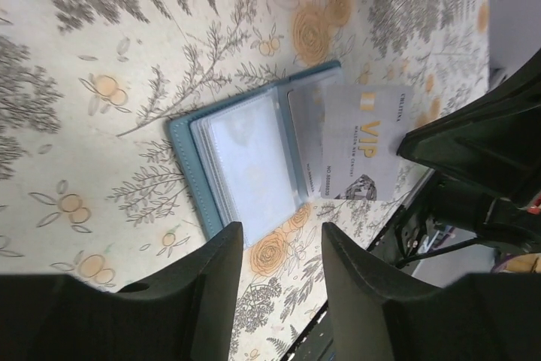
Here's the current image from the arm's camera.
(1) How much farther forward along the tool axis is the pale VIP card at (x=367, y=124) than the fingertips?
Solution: 0.084 meters in the pointing direction.
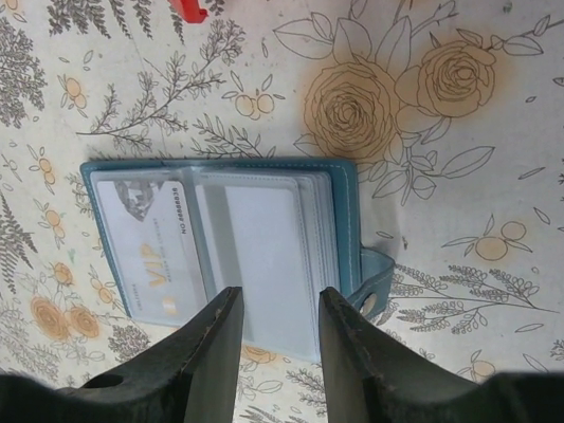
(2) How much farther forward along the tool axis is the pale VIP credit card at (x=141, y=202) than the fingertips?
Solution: 0.085 meters in the pointing direction.
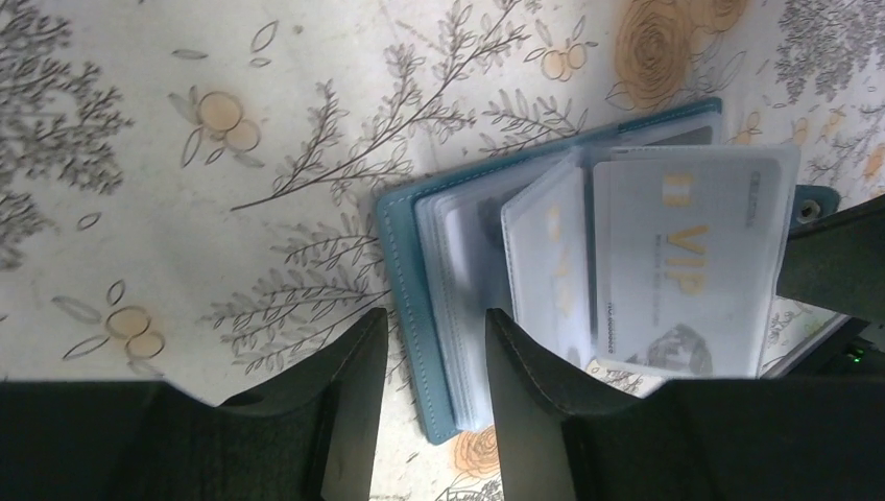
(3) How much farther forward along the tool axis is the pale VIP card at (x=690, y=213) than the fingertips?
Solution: 0.019 meters in the pointing direction.
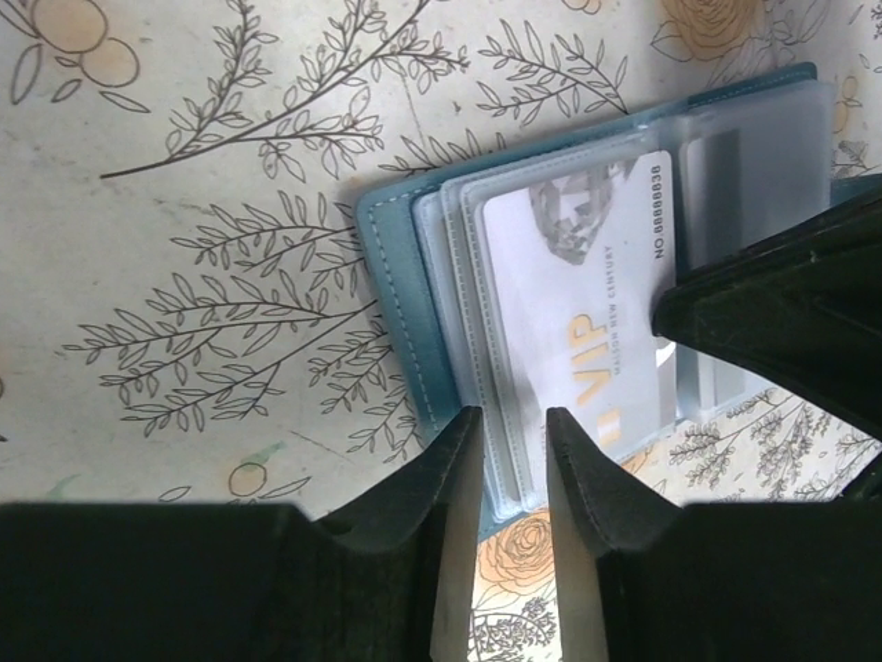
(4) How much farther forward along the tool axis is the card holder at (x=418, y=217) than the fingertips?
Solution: 0.024 meters in the pointing direction.
